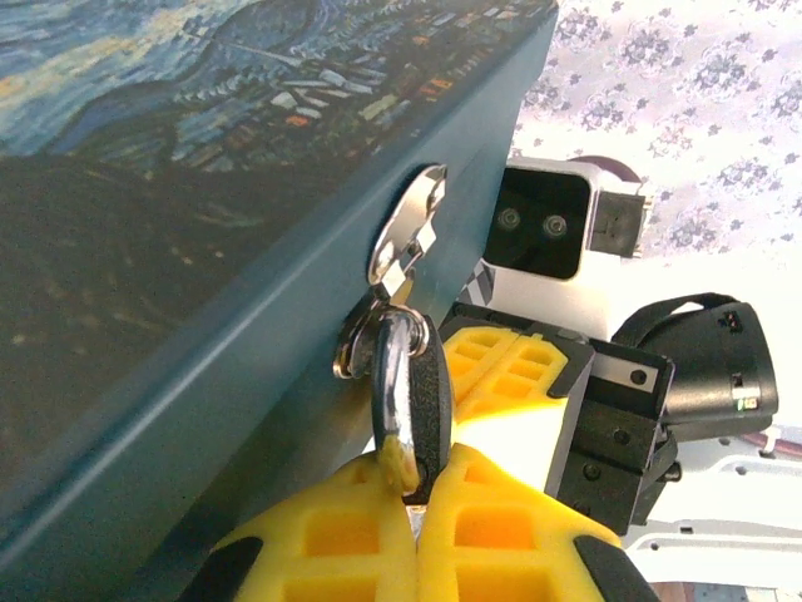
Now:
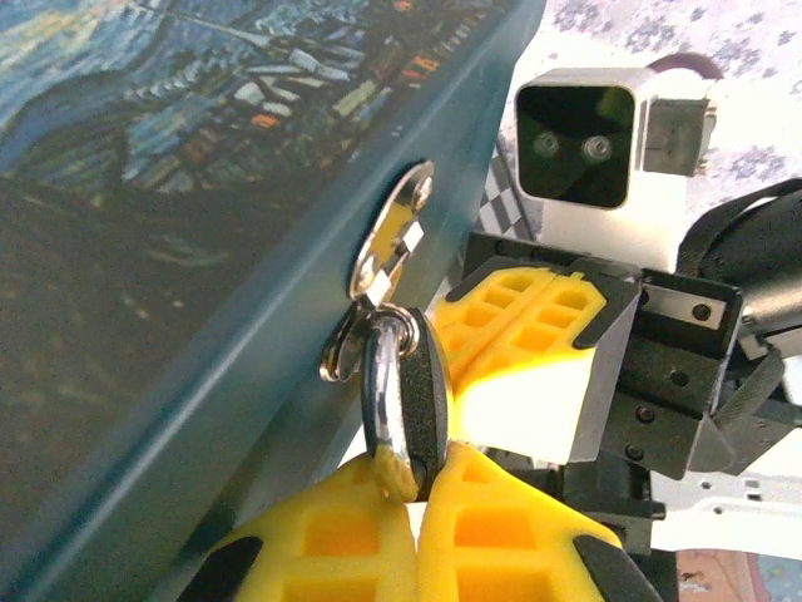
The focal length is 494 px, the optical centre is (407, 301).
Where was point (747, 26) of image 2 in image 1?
[683, 118]
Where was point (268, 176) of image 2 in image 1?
moved
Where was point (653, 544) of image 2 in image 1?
hidden
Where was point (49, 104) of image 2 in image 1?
moved
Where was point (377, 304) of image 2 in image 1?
moved
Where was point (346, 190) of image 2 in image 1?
moved
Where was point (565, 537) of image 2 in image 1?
on the gripper
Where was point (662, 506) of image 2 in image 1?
hidden
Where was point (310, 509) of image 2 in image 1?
on the gripper
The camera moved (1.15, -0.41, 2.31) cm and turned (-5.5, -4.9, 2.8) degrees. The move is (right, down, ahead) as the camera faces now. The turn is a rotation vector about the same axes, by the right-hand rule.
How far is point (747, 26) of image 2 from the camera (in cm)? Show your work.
Same point in image 1: (683, 118)
Lens distortion: small
Without the rotation = (683, 118) rotated by (5.5, 4.9, -2.8) degrees = (744, 34)
Parallax in y = 34 - 26 = 8 px, too small to triangulate
Estimated depth ≈ 50.2 cm
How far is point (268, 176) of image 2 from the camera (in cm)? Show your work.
Same point in image 1: it moved, so can't triangulate
Estimated depth ≈ 6.5 cm
